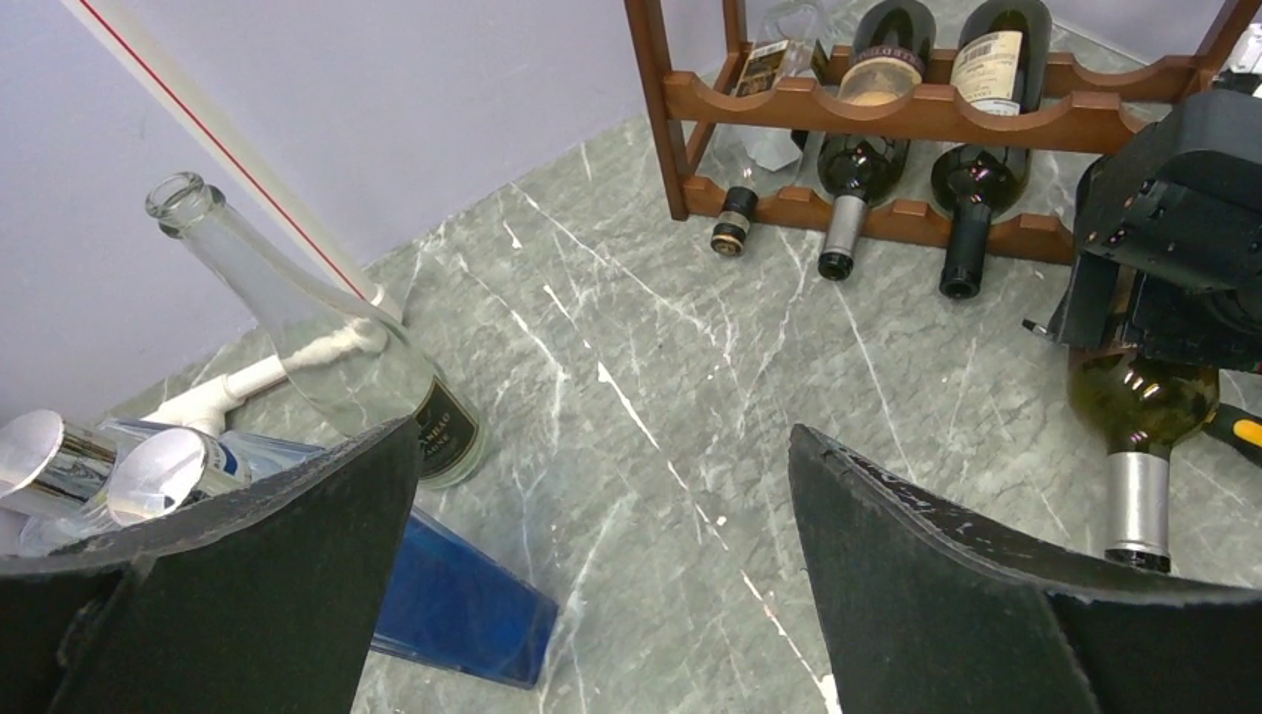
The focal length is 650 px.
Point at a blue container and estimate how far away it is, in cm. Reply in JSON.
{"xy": [466, 621], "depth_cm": 33.3}
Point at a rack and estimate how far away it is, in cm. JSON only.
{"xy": [1088, 125], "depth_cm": 41.4}
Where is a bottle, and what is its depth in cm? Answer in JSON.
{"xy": [979, 177], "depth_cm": 51.1}
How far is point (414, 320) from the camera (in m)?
0.64
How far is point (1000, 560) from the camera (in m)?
0.07
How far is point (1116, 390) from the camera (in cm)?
37.0
